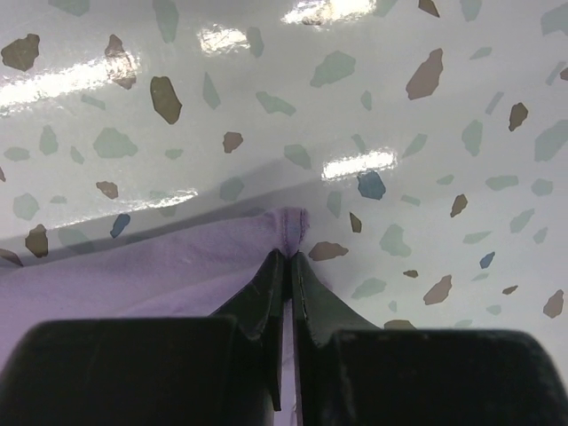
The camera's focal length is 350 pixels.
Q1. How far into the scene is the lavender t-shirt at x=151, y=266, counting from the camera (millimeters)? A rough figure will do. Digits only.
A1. 180

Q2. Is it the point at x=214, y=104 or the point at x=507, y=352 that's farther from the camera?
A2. point at x=214, y=104

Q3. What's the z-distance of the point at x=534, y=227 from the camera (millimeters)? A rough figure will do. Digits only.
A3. 187

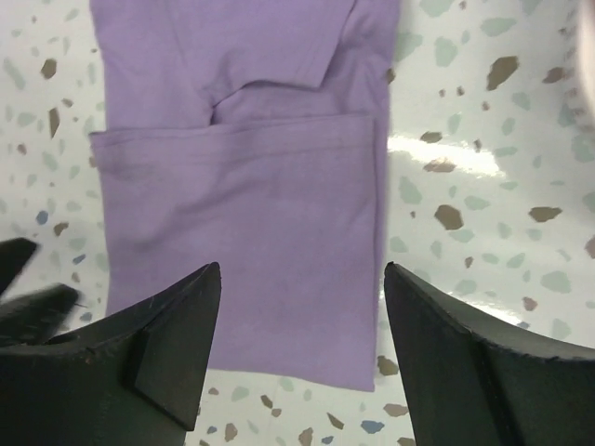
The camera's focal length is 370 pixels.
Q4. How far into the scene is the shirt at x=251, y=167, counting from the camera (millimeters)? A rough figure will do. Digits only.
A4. 289

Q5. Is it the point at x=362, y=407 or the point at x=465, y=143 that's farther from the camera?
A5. point at x=362, y=407

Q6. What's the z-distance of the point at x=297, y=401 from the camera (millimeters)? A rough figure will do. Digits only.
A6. 315

